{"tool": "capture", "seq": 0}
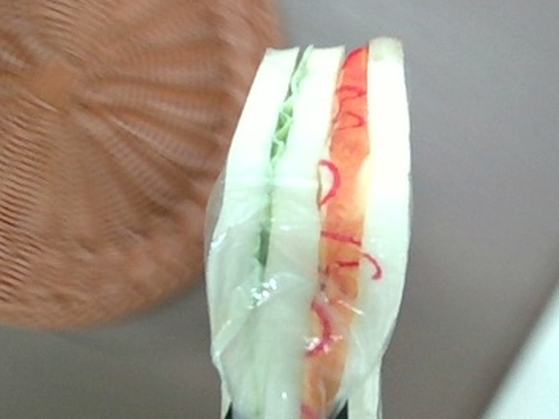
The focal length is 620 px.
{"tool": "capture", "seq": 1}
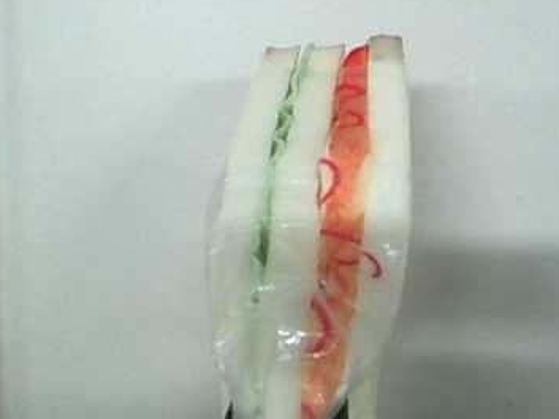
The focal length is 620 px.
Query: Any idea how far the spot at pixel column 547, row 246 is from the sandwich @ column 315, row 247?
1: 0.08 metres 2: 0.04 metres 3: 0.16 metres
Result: 3
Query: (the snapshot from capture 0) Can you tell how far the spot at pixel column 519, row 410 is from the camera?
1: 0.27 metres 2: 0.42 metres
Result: 2
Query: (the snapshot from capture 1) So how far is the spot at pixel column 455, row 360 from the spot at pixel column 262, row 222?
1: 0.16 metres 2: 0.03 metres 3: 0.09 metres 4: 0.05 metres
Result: 1
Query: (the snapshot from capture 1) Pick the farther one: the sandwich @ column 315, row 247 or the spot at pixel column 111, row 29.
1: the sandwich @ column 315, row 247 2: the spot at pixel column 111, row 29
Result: 2
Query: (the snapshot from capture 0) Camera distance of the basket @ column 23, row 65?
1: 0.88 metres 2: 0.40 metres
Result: 2
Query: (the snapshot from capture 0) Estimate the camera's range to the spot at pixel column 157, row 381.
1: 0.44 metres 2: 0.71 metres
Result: 1
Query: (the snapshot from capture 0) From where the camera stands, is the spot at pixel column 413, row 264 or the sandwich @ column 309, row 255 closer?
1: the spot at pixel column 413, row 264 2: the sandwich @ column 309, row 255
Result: 2
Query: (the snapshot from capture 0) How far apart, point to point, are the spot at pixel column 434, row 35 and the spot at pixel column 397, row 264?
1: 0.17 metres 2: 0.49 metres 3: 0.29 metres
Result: 3
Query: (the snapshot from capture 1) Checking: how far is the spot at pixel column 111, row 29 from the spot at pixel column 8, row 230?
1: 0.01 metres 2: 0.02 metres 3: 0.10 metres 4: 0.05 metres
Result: 3
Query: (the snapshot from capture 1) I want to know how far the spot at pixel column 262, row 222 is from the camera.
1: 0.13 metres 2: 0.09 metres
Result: 1
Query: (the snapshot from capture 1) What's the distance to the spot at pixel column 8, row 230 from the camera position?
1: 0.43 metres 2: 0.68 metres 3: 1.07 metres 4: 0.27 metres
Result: 4
